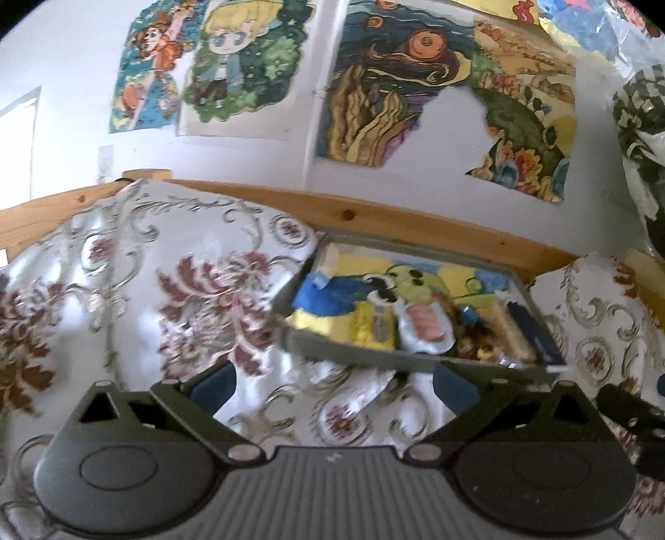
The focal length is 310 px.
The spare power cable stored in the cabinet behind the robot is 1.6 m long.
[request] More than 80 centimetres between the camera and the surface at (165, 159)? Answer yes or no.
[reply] no
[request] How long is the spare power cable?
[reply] The spare power cable is 1.6 m long.
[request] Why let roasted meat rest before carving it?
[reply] Resting helps the meat retain its juices, so less runs out when you cut it.
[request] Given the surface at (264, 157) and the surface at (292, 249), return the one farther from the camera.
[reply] surface at (264, 157)
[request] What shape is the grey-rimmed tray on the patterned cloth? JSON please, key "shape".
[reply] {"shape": "rectangular"}
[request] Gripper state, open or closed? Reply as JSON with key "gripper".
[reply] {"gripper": "open"}
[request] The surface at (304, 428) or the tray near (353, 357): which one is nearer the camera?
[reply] surface at (304, 428)
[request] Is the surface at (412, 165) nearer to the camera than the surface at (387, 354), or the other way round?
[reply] surface at (387, 354)
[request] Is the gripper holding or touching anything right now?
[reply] No, nothing is between its jaws and it doesn't appear to be touching anything.
